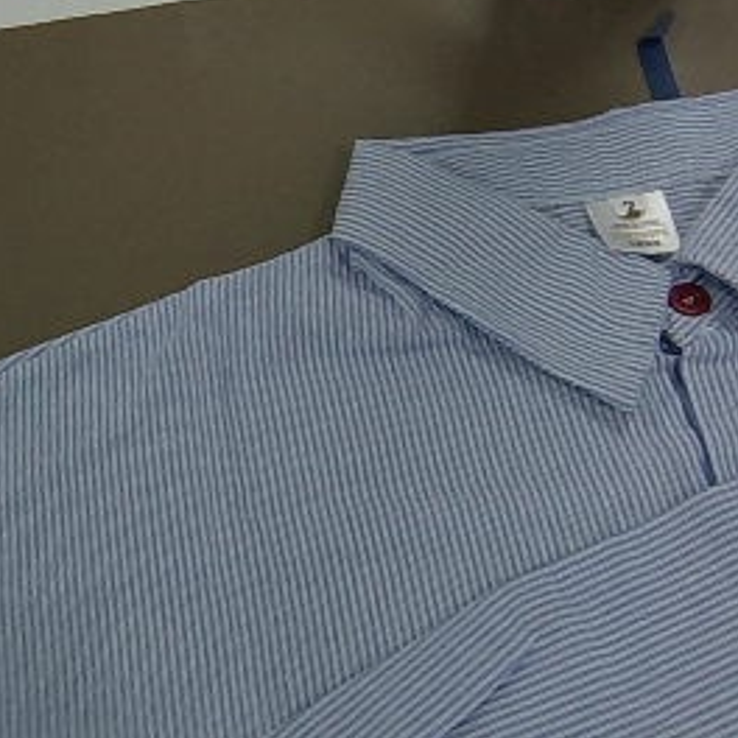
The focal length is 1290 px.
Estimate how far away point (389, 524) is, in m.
0.366
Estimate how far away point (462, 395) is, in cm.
38.7
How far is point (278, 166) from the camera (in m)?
0.443
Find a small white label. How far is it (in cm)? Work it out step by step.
Pixel: (633, 219)
Edge pixels: (594, 222), (672, 222)
Size in the image = 672 - 594 = 78 px
Physical size ~ 2.5 cm
Distance from the camera = focal length * physical size / size in the image = 1290 * 2.5 / 78 = 41.3 cm
